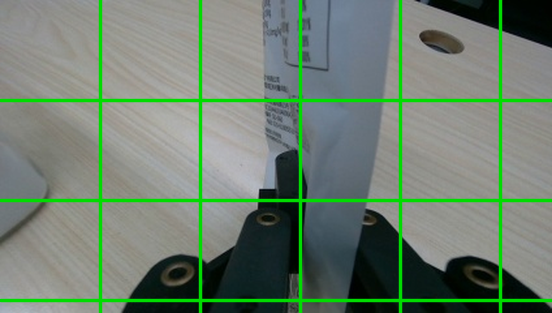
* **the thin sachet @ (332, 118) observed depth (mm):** 56
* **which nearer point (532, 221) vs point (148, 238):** point (148, 238)
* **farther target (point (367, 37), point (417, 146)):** point (417, 146)
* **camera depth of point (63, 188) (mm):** 169
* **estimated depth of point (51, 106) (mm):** 207
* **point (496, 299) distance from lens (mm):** 52
